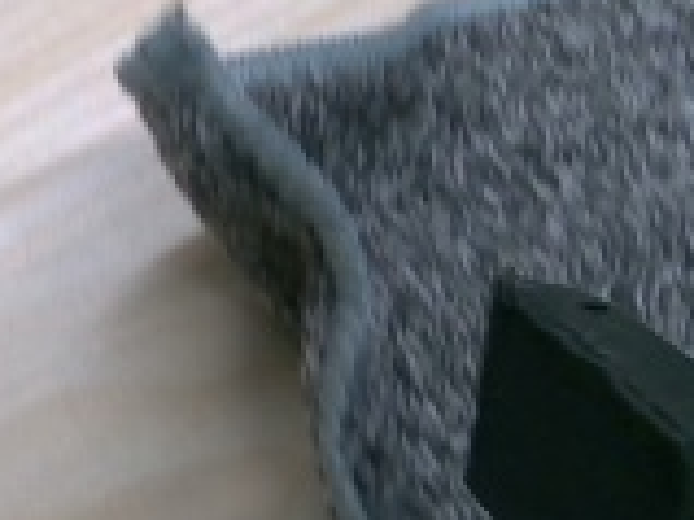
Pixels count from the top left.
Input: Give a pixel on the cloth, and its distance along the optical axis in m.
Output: x=656, y=185, 0.19 m
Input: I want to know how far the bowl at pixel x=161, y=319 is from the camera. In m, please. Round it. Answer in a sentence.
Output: This photo doesn't show any bowl.
